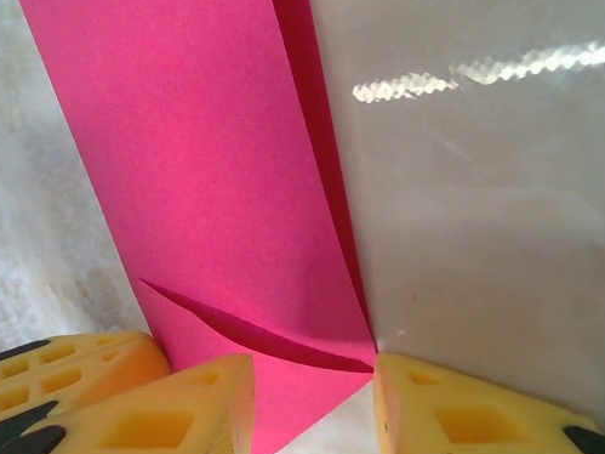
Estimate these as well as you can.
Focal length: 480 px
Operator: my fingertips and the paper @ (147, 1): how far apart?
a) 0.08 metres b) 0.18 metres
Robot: a
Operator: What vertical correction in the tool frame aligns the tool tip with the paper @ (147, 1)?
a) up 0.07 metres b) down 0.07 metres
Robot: a
